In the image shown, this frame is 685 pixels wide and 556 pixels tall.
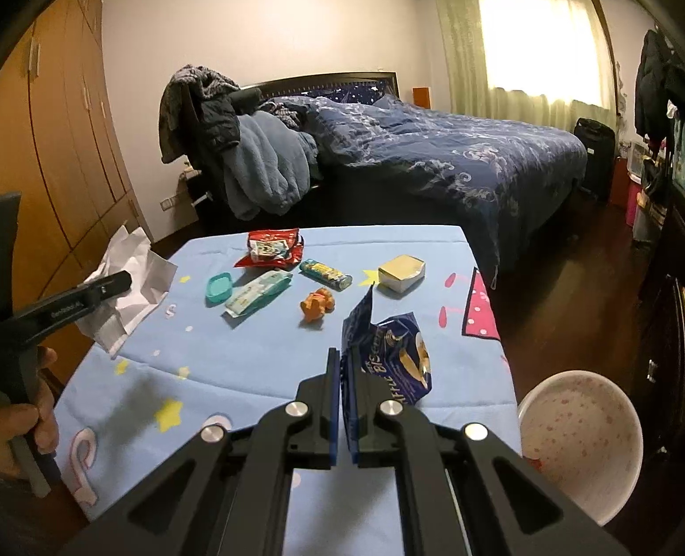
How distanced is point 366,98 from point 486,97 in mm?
1568

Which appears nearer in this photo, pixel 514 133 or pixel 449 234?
pixel 449 234

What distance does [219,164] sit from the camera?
2.479 ft

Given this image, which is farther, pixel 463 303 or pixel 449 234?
pixel 449 234

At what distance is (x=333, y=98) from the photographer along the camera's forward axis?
6.325ft

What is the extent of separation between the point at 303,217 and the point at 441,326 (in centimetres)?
81.6

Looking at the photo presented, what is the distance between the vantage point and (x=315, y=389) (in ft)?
0.297

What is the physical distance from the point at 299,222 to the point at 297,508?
3.067 feet

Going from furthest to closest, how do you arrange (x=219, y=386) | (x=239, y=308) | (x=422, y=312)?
1. (x=239, y=308)
2. (x=422, y=312)
3. (x=219, y=386)

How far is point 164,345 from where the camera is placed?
0.287 meters

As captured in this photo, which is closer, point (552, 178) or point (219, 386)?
point (219, 386)

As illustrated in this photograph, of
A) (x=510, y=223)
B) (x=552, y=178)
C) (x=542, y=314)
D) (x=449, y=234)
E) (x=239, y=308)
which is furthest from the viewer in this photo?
(x=542, y=314)

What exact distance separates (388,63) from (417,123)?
2.272 metres

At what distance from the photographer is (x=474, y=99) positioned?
2.475m

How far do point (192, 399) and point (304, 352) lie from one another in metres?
0.126

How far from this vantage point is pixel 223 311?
32.6 cm

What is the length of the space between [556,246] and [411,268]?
1402 mm

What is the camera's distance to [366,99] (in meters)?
2.057

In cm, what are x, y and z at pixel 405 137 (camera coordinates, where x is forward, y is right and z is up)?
(81.2, 20.9, 47.3)

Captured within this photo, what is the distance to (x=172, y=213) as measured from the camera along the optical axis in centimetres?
189.5

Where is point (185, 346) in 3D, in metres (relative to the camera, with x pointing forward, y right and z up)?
(0.281, -0.189, -0.081)

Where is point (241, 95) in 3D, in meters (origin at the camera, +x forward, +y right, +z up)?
(0.734, -0.347, 0.629)

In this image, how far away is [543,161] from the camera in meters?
0.651
